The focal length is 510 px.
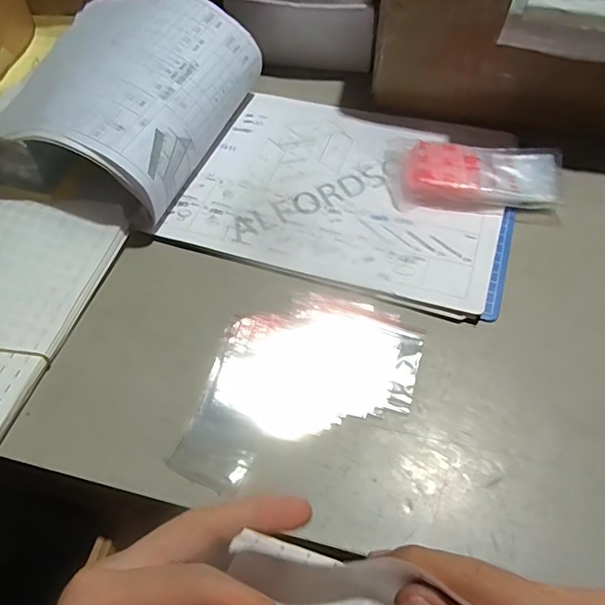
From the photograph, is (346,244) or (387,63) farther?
(387,63)

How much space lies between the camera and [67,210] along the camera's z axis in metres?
0.418

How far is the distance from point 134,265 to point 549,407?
1.055 ft

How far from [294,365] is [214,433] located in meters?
0.071

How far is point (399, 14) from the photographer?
0.453 m

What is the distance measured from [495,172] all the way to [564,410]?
20.0 centimetres

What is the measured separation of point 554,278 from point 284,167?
24.1 cm

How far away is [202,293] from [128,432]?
116 mm

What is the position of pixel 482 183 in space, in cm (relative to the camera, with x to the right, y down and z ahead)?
(14.4, -9.6, 43.4)

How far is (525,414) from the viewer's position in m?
0.337

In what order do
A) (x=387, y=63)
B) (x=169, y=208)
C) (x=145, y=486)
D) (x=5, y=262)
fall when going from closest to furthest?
(x=145, y=486) < (x=5, y=262) < (x=169, y=208) < (x=387, y=63)

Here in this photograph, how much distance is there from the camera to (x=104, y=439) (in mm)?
321

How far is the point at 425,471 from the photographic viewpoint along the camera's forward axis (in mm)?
308

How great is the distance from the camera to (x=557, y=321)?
378mm

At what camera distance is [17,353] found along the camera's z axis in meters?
0.343

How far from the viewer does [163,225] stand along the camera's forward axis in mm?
431

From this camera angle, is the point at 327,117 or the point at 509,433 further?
the point at 327,117

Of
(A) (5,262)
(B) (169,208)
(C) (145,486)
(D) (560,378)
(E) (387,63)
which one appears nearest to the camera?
(C) (145,486)

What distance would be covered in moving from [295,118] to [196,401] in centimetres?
31.1

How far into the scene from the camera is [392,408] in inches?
13.20

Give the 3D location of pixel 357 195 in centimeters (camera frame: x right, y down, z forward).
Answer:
(4.6, -9.2, 45.6)

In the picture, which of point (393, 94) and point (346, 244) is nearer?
point (346, 244)

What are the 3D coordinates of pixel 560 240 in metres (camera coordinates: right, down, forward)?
(0.202, -0.048, 0.423)
